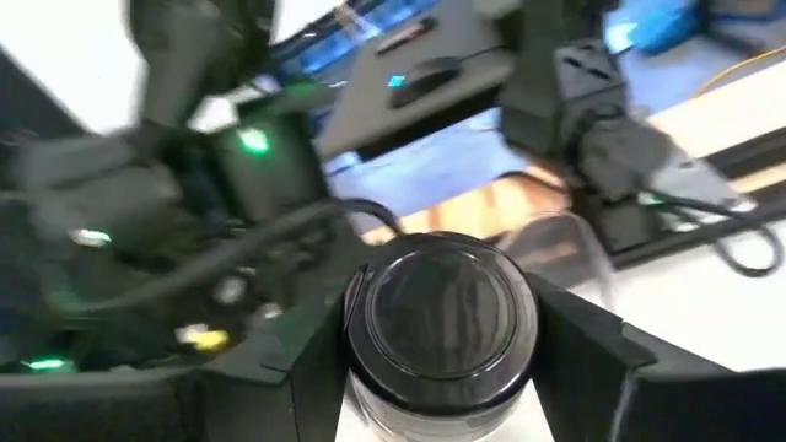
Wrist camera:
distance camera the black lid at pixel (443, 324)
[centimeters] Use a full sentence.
In camera coordinates, the black lid at pixel (443, 324) has a depth of 8.5 cm.

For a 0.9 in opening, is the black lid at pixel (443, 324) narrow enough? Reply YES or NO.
NO.

